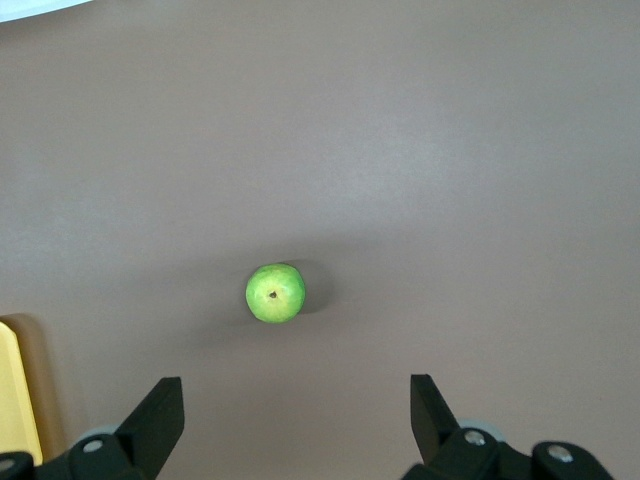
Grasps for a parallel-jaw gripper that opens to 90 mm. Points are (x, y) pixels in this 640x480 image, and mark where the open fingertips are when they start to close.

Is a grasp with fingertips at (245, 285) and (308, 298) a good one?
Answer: Yes

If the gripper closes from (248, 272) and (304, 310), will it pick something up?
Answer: Yes

